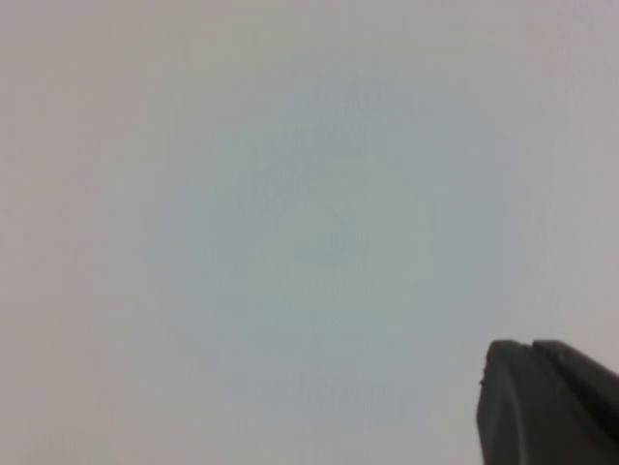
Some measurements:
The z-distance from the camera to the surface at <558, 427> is 8.1 cm.
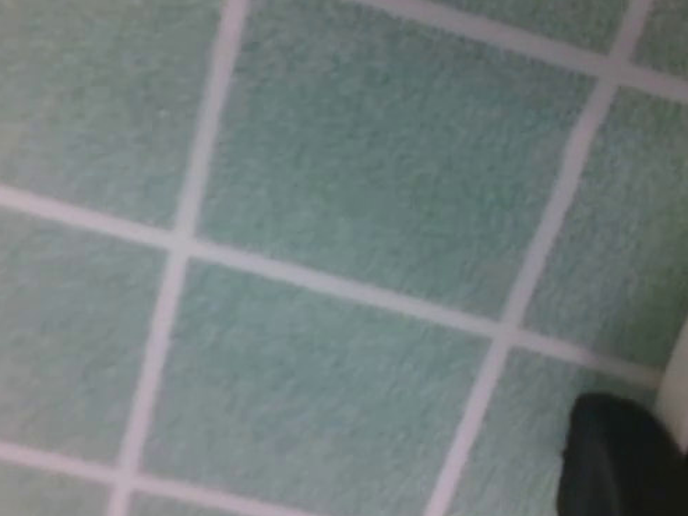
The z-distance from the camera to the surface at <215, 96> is 11.4 cm.
